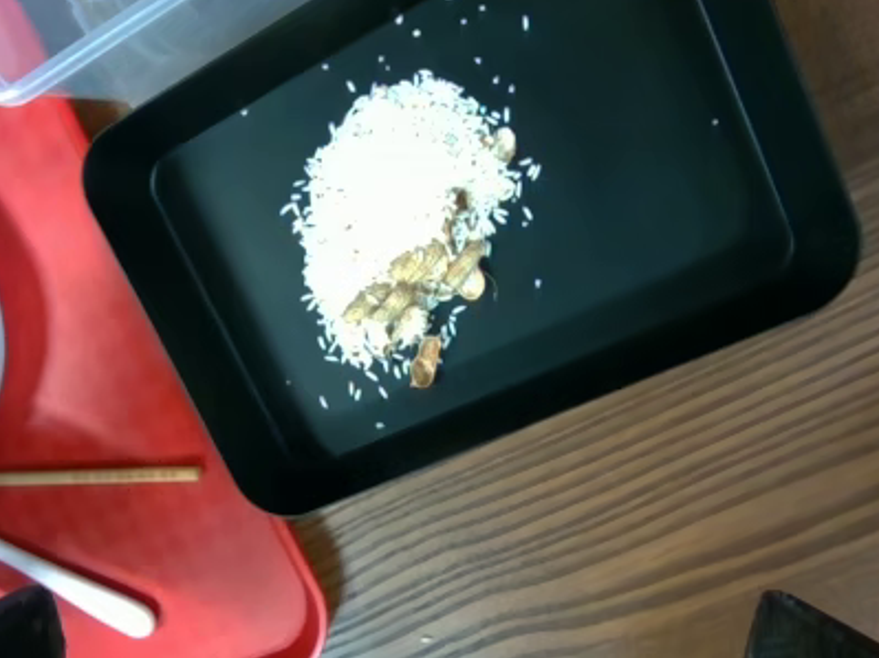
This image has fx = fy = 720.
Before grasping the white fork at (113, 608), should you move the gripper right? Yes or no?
No.
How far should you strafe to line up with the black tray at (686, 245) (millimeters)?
Right 117 mm.
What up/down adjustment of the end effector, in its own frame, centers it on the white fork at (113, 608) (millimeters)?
Down 214 mm.
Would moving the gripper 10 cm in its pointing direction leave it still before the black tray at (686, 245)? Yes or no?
Yes.
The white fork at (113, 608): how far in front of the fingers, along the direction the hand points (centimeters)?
About 22.6 cm.
